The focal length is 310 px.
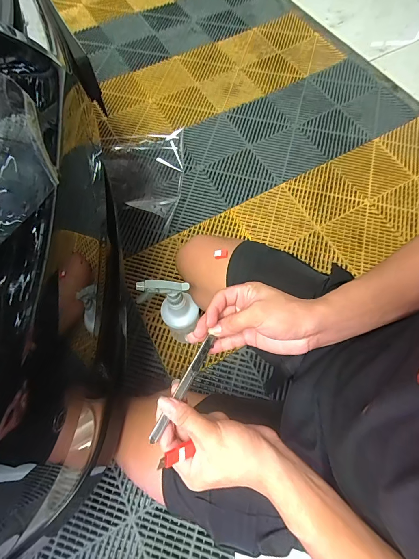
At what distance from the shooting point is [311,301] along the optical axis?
0.361 metres

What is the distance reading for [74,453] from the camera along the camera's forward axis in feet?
1.379

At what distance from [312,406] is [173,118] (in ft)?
3.612

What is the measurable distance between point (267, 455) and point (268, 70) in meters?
1.395

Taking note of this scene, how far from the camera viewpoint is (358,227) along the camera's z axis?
0.941m

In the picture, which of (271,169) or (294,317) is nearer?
(294,317)

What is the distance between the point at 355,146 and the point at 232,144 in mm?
421

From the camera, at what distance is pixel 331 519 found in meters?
0.287

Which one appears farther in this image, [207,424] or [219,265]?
[219,265]

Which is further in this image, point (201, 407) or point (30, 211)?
point (201, 407)

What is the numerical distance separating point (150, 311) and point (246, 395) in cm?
33.3

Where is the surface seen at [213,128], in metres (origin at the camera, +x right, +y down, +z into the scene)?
(0.015, -0.547, 1.126)

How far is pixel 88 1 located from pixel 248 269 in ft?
5.623

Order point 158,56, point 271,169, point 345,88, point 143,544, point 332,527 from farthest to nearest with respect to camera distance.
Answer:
point 158,56 > point 345,88 > point 271,169 > point 143,544 > point 332,527

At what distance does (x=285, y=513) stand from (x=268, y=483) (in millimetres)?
30

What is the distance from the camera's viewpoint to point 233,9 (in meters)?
1.387

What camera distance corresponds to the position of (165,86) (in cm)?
121.6

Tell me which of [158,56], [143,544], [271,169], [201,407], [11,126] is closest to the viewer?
[11,126]

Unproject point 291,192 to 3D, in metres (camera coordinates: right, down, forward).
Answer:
(0.263, -0.280, 0.999)

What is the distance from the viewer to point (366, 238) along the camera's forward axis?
924 mm

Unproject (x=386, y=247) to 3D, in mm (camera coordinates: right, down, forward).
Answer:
(520, -95, 911)

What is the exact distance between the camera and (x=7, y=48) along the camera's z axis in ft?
1.223

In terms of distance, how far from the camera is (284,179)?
1.033 metres
